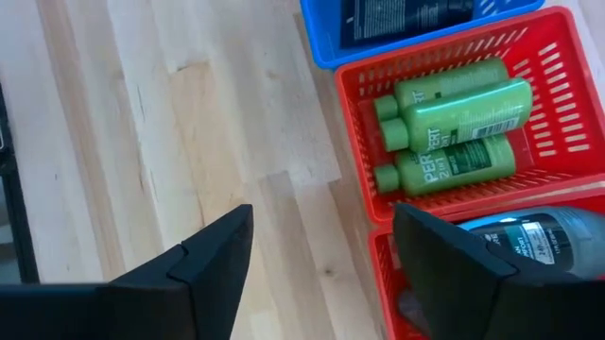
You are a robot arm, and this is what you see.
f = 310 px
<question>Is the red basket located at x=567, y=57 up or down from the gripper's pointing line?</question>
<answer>Up</answer>
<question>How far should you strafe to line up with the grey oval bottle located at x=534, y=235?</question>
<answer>Right by 12.4 centimeters</answer>
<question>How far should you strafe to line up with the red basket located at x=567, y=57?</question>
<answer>Right by 16.2 centimeters</answer>
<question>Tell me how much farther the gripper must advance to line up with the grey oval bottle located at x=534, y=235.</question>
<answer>5.5 centimeters</answer>
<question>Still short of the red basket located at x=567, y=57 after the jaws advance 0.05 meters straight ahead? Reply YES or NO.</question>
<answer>YES</answer>
